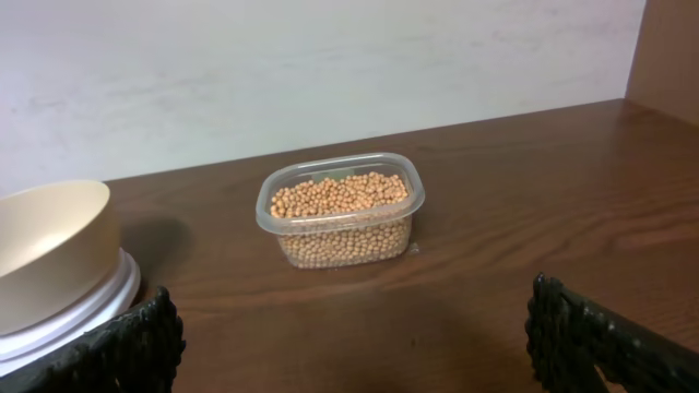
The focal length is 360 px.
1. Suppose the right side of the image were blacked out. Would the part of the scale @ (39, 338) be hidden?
No
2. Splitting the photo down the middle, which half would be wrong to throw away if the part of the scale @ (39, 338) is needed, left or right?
Left
